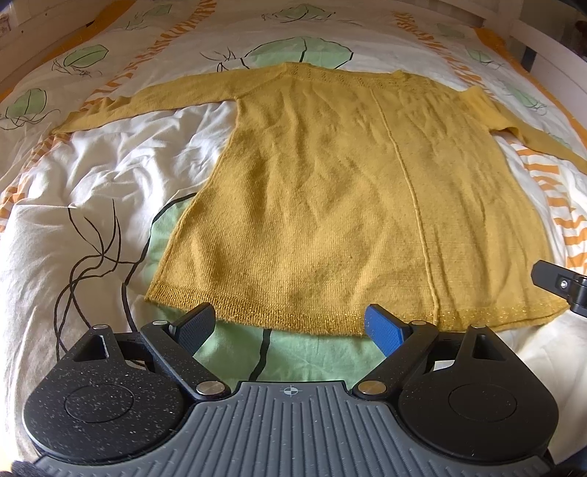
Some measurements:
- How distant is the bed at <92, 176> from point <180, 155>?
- 5.0 inches.
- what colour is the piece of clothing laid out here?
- it's mustard yellow.
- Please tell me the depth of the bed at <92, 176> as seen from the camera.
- 11.1 inches.
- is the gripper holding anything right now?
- no, the gripper is open and isn't holding anything.
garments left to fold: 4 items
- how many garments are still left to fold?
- there are 4 items left to fold.
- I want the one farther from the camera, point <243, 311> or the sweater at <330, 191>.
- The sweater at <330, 191>.
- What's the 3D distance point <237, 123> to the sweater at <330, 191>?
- 6.7 inches.
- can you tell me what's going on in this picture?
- a long-sleeved mustard top is spread out on a bed with leaf-patterned bedding, with a dark gripper in the foreground.
